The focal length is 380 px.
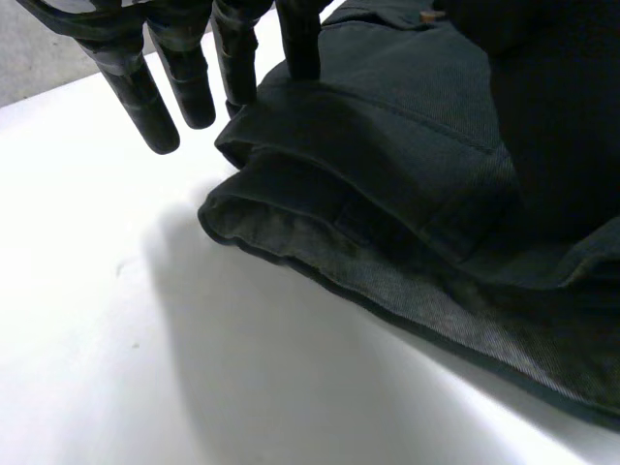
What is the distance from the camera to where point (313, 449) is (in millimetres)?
196

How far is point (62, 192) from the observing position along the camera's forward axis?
0.36 m

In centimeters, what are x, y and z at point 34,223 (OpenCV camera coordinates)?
(-25.2, -1.1, 34.3)

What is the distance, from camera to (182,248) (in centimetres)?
29.6

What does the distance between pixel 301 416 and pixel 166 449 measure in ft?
0.25

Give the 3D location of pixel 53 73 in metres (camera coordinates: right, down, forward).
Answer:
(-0.368, -0.233, 0.540)

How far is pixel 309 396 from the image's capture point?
213 millimetres

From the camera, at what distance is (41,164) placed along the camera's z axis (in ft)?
1.31

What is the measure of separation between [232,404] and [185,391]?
0.03m

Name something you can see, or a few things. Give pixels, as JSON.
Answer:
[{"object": "folded layers", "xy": [407, 194]}]

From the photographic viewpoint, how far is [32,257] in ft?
1.04

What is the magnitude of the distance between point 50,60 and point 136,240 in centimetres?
40.4

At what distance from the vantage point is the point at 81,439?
21.8 centimetres

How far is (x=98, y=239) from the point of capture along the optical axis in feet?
1.04

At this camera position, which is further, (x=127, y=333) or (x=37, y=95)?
(x=37, y=95)

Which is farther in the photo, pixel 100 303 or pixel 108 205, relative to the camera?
pixel 108 205

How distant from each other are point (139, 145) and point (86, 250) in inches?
5.43
